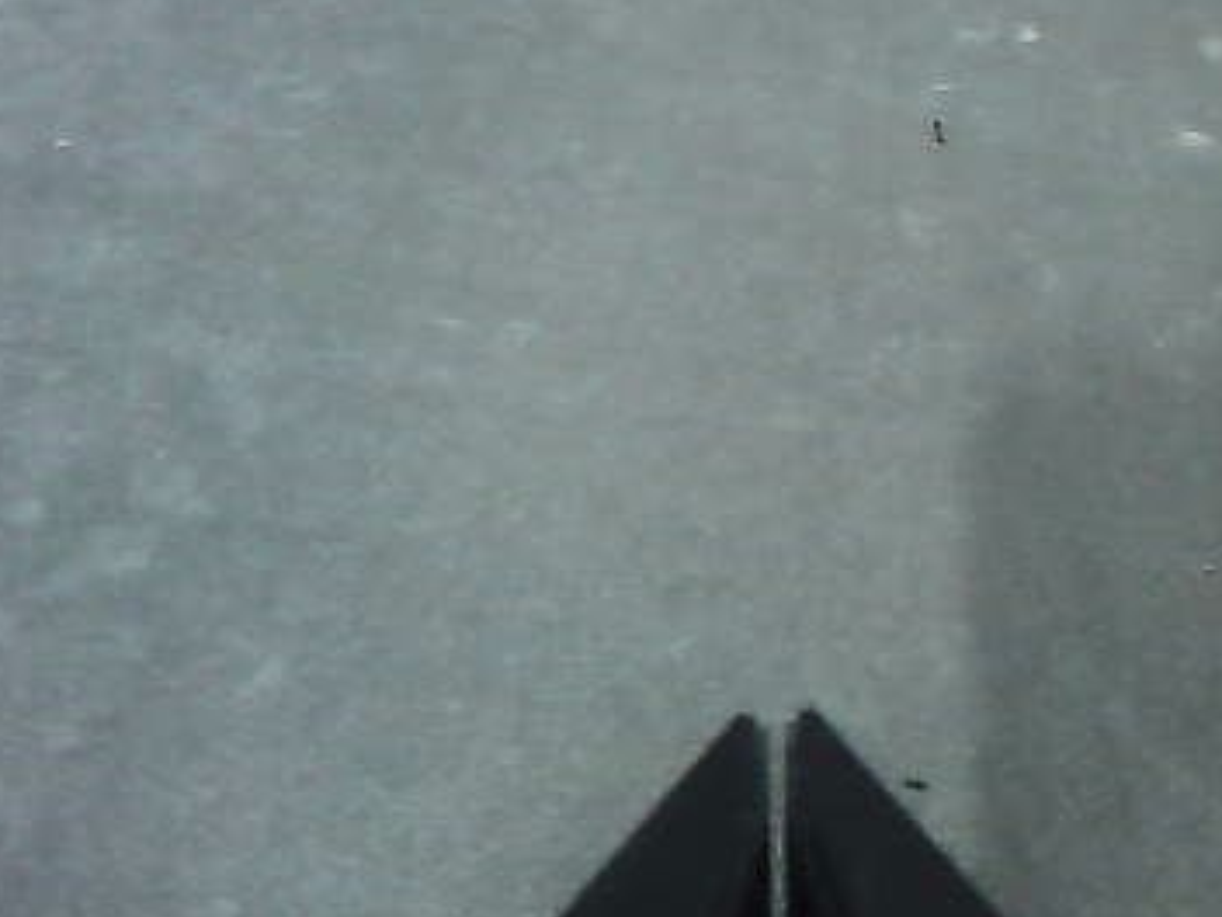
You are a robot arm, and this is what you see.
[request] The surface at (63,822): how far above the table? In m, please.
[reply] Its height is 0.000 meters.
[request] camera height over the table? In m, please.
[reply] The camera is at 0.212 meters.
